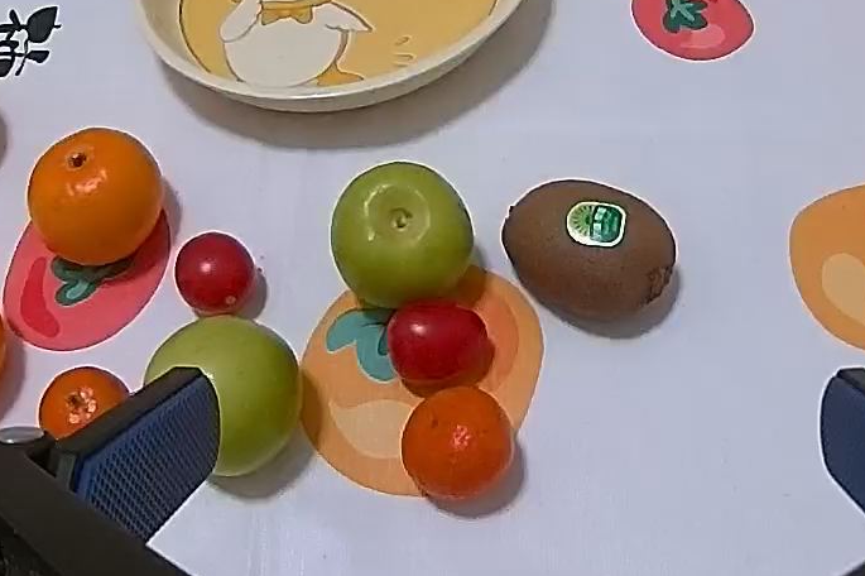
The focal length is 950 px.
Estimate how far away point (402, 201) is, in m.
0.333
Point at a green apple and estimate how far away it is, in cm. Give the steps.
Position in the image: (397, 224)
Edges: (331, 250), (467, 216)
Size in the image = √((467 − 331)² + (250 − 216)²) = 140 px
Real size ≈ 5.0 cm
Depth = focal length × real size ÷ size in the image = 950 × 5.0 ÷ 140 = 33.9 cm
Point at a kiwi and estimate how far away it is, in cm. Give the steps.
Position in the image: (586, 246)
Edges: (506, 223), (671, 278)
Size in the image = √((671 − 506)² + (278 − 223)²) = 174 px
Real size ≈ 6.4 cm
Depth = focal length × real size ÷ size in the image = 950 × 6.4 ÷ 174 = 34.9 cm
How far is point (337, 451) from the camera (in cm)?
32.2
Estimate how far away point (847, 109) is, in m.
0.418
